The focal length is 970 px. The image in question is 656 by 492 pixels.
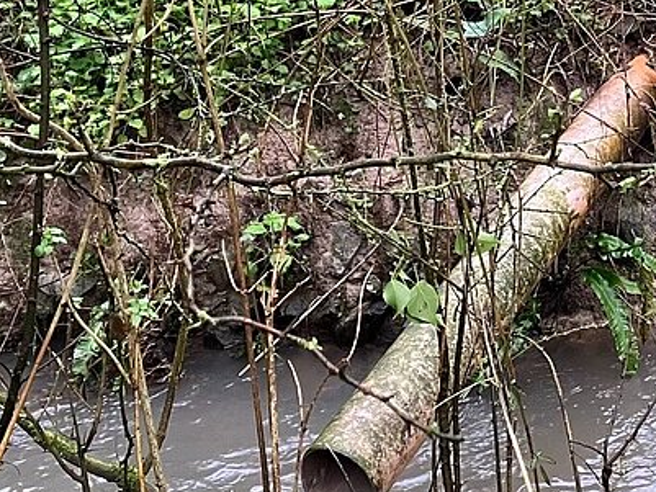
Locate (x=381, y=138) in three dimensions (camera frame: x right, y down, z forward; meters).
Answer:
(0.30, -0.60, 5.41)

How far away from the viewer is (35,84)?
5147 mm

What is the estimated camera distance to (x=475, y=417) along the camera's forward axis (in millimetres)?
4438

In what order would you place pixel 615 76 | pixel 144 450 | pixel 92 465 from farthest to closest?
pixel 615 76, pixel 144 450, pixel 92 465

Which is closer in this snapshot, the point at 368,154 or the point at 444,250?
the point at 444,250

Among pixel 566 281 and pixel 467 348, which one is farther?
pixel 566 281

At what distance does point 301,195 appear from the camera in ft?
5.59

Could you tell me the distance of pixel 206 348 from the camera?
17.0 ft

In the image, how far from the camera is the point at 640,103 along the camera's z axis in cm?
509

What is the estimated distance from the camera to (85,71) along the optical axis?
208 inches

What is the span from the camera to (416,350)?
3.02 m

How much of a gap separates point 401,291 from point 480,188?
0.50 metres

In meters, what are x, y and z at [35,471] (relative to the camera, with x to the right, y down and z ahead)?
(-1.23, 0.95, 4.18)

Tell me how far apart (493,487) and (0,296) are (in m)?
2.78

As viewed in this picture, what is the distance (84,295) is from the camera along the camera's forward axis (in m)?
5.02

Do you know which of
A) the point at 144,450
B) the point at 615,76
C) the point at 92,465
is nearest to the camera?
the point at 92,465

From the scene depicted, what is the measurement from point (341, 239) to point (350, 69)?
1.10 meters

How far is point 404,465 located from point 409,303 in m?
1.17

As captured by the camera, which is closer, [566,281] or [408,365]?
[408,365]

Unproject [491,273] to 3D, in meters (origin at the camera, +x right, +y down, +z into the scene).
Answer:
(0.36, 0.06, 2.10)

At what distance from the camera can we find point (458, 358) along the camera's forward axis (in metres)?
2.10

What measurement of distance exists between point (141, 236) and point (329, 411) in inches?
55.3

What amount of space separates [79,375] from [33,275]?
7.87ft
